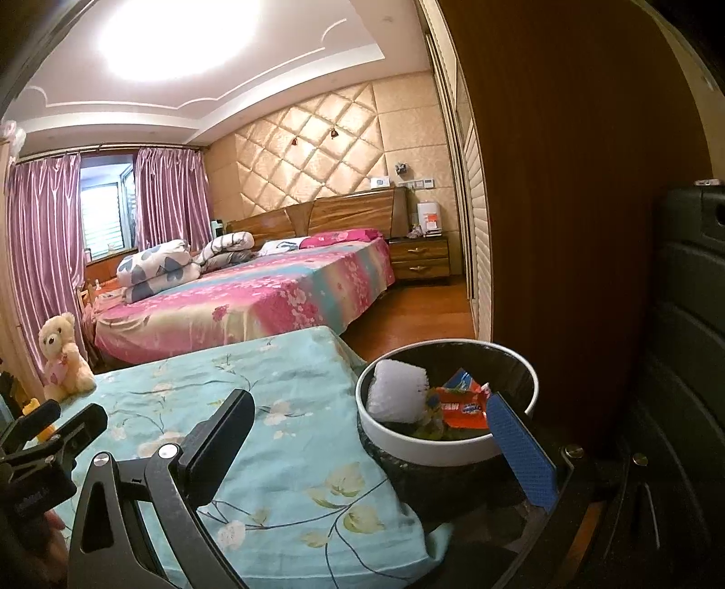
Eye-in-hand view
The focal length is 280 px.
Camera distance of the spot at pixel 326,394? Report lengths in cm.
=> about 32.0 cm
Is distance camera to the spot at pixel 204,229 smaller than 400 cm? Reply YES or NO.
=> YES
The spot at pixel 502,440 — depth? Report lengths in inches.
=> about 3.3 in
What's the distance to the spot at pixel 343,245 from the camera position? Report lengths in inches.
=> about 73.1 in
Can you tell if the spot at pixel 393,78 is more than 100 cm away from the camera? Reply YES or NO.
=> YES
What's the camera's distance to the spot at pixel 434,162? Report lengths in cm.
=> about 207.0 cm
